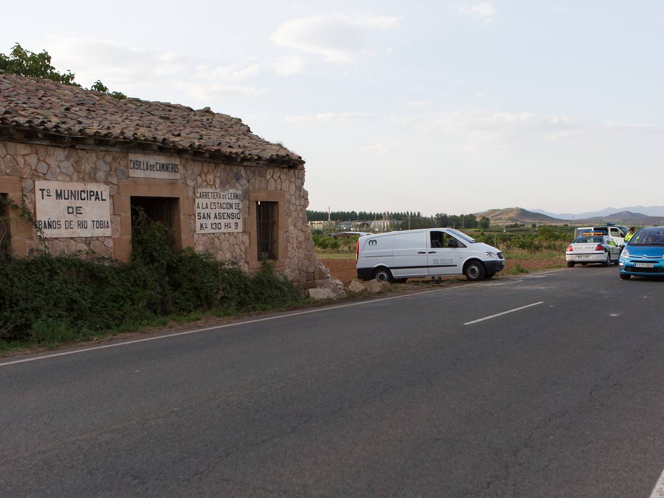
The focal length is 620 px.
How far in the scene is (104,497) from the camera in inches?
143

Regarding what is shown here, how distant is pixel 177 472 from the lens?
156 inches

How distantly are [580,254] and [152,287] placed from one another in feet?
67.6

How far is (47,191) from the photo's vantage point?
35.1 feet

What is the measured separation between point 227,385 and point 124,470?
212 cm

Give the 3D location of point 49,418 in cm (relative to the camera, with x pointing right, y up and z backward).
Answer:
(-236, -141, -516)

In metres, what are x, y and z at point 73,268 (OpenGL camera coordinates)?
(-4.51, -0.33, -10.78)

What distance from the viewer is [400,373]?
654 cm

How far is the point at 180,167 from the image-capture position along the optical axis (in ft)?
42.2

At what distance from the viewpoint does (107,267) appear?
1118 cm

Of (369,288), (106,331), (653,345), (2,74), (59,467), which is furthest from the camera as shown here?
(369,288)

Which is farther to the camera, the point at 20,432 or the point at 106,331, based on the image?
the point at 106,331

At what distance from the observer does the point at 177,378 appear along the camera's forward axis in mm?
6485

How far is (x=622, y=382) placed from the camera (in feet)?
20.1

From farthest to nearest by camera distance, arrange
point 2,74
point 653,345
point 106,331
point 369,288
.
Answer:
1. point 369,288
2. point 2,74
3. point 106,331
4. point 653,345

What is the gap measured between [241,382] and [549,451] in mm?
3118

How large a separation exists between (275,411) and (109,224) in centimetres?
764

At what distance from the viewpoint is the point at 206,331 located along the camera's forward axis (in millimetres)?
9888

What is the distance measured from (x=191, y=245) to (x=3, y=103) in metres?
4.37

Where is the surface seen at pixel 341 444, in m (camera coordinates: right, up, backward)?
(0.07, -1.41, -4.43)

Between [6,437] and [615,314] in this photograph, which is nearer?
[6,437]

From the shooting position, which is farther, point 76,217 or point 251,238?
point 251,238

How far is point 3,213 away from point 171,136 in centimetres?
379
